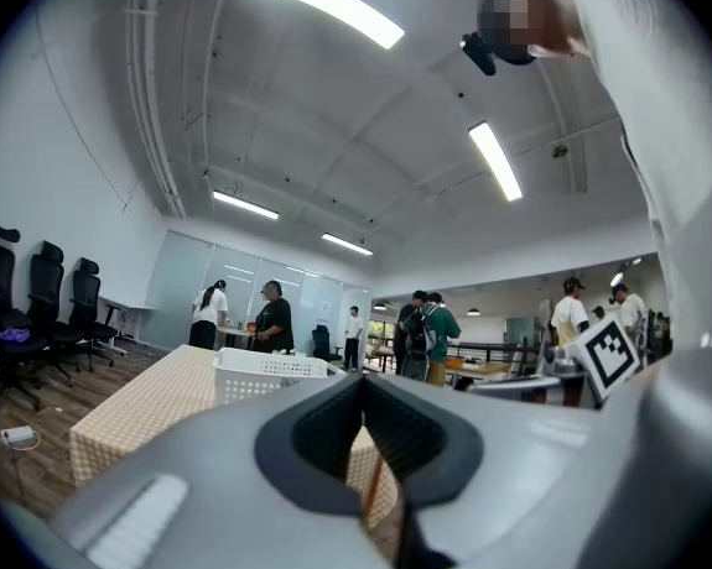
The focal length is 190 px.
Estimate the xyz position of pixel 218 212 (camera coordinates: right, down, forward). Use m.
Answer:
(-3.032, -1.586, 3.418)

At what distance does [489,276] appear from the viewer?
3013mm

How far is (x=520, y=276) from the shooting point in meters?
2.565

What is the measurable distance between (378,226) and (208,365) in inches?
165.10

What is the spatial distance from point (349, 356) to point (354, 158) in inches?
170.71

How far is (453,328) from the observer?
181.4 cm

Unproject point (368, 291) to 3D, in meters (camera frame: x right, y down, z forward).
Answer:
(0.362, 0.201, 5.432)

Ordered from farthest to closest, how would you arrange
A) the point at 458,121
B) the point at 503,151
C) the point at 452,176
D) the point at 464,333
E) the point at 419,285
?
the point at 464,333 → the point at 419,285 → the point at 452,176 → the point at 458,121 → the point at 503,151

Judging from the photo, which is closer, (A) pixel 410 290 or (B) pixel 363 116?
(B) pixel 363 116

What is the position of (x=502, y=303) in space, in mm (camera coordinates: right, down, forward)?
(5914, 805, 6438)

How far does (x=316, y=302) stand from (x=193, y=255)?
2901mm

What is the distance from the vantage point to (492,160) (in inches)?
54.53

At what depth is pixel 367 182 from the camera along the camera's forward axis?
10.534ft

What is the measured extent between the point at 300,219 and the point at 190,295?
2996 mm

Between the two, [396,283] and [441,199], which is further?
[396,283]

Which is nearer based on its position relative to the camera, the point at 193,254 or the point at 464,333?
the point at 193,254

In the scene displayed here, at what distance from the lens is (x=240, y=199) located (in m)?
2.633

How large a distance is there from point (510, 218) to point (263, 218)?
5.232 metres

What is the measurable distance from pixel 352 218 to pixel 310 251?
4.448ft

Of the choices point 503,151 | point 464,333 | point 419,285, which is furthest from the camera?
point 464,333

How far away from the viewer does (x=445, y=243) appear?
390.7 cm

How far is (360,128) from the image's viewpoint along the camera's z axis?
2092 millimetres

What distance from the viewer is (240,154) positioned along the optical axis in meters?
2.601
